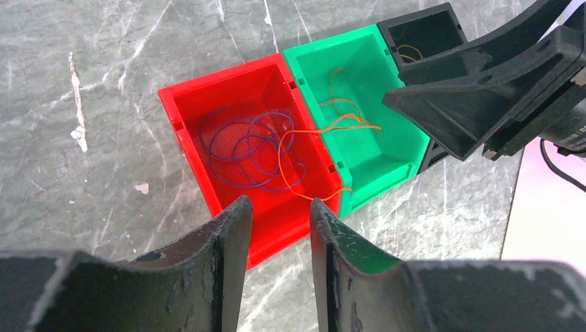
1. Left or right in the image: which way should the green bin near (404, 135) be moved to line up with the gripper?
Left
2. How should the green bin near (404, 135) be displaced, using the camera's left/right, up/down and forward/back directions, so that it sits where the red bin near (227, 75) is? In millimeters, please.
189mm left, then 45mm up, then 78mm back
